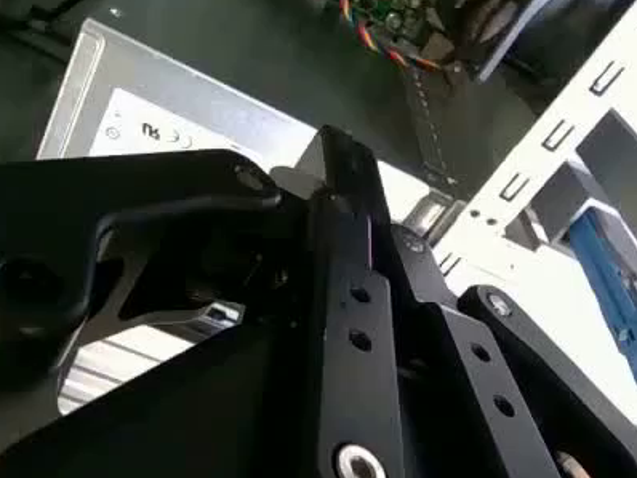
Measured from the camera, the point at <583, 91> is 19cm away.
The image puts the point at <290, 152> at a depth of 22cm.
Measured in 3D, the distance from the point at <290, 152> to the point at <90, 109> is 7cm.
